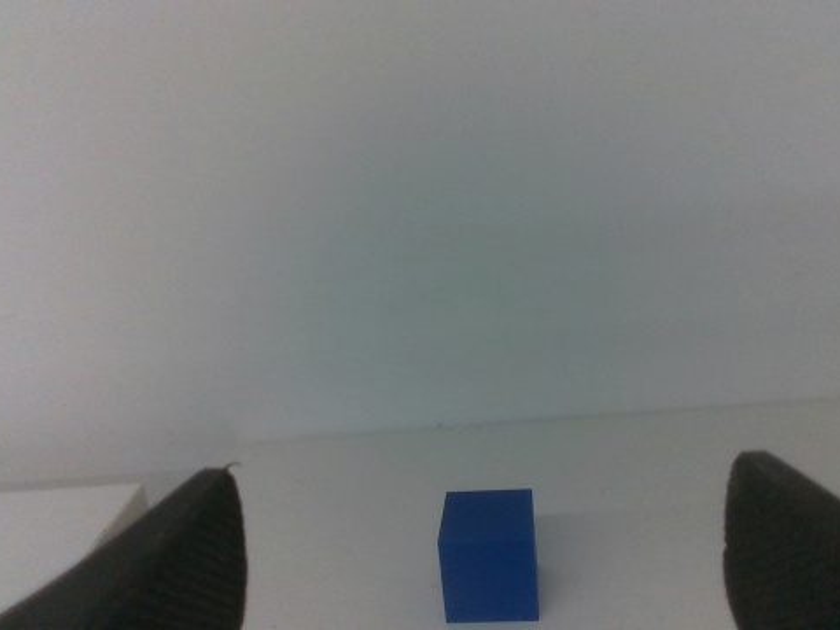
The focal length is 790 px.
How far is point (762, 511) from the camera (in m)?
0.105
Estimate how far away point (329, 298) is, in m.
0.627
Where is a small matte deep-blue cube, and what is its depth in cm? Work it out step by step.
Position in the image: (487, 527)
Opposite edges: (440, 558), (534, 554)
Size in the image = √((534 - 440)² + (558 - 554)²) = 94 px
Real size ≈ 4.9 cm
Distance from the camera = focal length × real size / size in the image = 790 × 4.9 / 94 = 41.2 cm
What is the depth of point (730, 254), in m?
0.617
